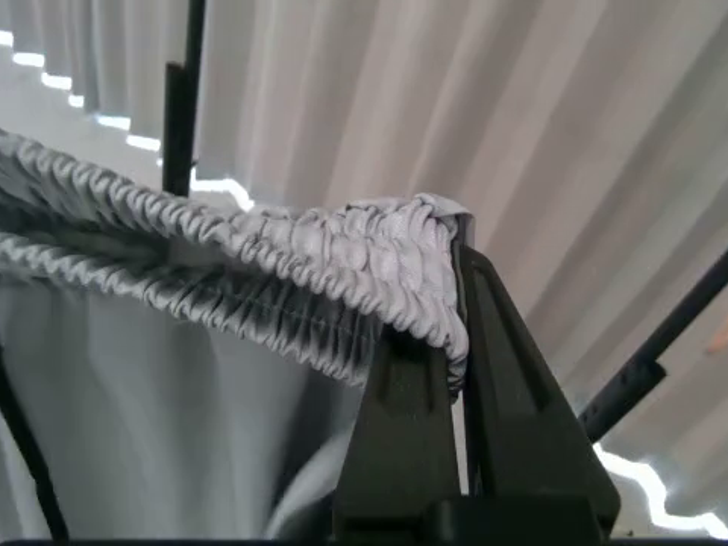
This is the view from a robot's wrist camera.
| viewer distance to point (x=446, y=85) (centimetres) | 116.2 |
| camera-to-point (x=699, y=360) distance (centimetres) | 106.8 |
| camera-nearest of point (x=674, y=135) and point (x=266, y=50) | point (x=674, y=135) |
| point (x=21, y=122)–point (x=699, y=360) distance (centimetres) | 220.4 |
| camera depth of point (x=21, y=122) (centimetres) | 176.9 |
